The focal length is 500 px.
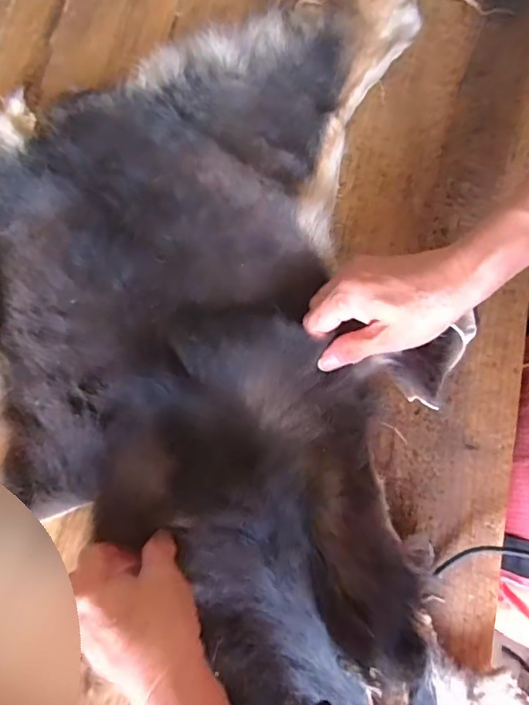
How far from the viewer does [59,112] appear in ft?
1.53

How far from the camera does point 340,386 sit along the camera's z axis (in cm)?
39.5

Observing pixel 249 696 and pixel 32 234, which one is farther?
pixel 32 234

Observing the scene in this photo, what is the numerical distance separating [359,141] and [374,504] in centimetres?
31.8

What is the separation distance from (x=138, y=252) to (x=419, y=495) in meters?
0.31

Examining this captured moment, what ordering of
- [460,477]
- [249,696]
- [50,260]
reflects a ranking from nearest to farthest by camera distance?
[249,696] < [460,477] < [50,260]

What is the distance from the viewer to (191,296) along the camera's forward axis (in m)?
0.43

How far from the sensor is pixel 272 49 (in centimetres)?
45.6

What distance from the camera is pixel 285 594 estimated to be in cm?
37.9

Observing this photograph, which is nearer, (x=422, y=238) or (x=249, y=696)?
(x=249, y=696)

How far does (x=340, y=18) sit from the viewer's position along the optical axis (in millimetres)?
466

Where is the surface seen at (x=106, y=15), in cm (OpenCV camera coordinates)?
(-16.1, -34.5, 50.2)

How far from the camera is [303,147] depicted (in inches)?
17.64

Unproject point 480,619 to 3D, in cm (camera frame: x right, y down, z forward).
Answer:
(16.1, 19.7, 38.0)

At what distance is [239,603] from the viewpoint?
0.38 metres

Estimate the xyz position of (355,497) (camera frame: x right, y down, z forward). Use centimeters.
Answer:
(6.7, 10.5, 37.1)

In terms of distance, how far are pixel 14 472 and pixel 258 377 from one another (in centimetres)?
20.6

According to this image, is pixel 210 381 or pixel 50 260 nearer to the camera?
pixel 210 381

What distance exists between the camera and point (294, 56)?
1.510 ft

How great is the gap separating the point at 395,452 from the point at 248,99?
1.119ft

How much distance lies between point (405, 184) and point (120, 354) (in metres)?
0.29

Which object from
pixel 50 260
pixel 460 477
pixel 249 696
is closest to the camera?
pixel 249 696

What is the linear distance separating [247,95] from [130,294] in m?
0.21
